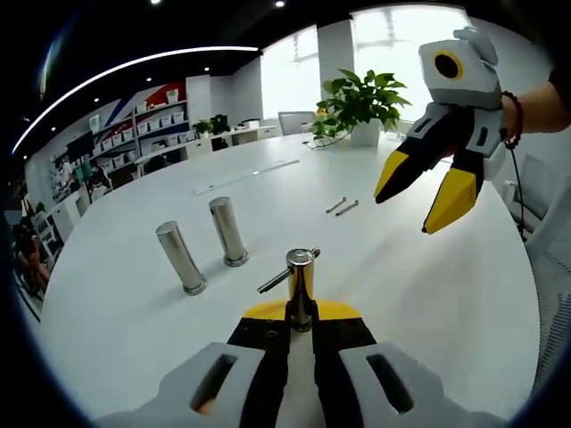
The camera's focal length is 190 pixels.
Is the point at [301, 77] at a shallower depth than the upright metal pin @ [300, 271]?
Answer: No
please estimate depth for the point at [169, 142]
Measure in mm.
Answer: 3822
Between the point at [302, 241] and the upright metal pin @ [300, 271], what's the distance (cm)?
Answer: 11.5
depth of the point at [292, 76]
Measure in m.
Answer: 2.920
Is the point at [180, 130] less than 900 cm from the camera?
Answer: Yes
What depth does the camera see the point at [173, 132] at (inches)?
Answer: 150.6
